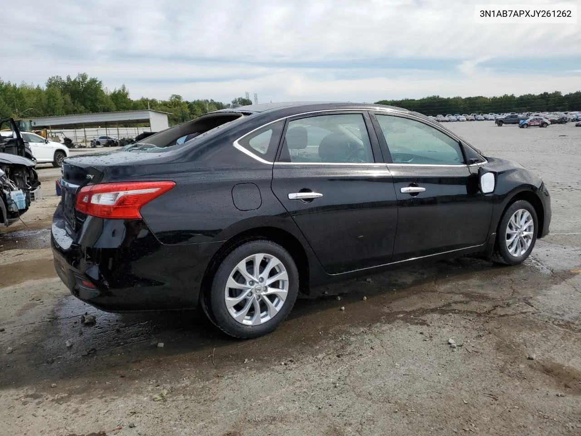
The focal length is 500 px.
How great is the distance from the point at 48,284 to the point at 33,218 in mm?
4457

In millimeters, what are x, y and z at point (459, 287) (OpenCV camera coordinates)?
(1571, 647, 4645)

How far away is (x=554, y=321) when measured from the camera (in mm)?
3836

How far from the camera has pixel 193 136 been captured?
399cm

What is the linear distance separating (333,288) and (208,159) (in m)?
1.96

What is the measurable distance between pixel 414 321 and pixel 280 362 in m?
1.20

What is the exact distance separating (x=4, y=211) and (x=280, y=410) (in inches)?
224

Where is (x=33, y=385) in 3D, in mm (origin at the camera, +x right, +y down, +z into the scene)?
(-1565, 1018, 3043)

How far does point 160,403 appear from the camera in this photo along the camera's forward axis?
2.81m

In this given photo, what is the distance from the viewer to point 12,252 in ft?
20.9

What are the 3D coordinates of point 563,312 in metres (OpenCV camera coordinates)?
(2.19, 0.76, 4.01)

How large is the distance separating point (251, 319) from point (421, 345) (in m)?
1.21

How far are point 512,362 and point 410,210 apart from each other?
4.72ft

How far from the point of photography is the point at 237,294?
349 centimetres

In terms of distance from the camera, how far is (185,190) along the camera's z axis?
10.6 feet

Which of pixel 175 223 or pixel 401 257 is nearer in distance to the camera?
pixel 175 223

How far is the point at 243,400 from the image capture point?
283cm

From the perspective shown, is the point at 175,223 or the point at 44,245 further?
the point at 44,245

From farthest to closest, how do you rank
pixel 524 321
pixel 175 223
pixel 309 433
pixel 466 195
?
pixel 466 195 > pixel 524 321 > pixel 175 223 > pixel 309 433

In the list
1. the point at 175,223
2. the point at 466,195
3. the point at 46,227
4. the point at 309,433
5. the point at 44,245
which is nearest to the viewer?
the point at 309,433

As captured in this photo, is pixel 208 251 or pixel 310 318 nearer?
pixel 208 251

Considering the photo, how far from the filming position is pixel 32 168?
26.4ft

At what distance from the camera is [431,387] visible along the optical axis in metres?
2.93
